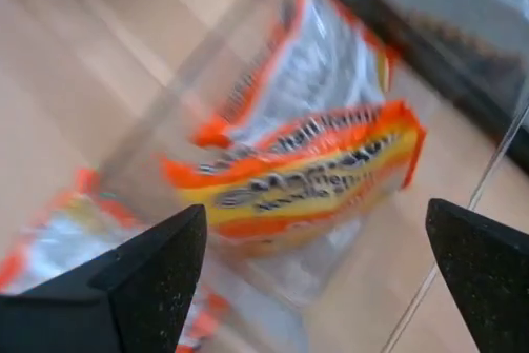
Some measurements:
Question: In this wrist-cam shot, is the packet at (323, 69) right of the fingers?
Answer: yes

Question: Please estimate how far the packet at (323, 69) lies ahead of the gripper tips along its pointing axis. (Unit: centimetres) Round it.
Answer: 13 cm

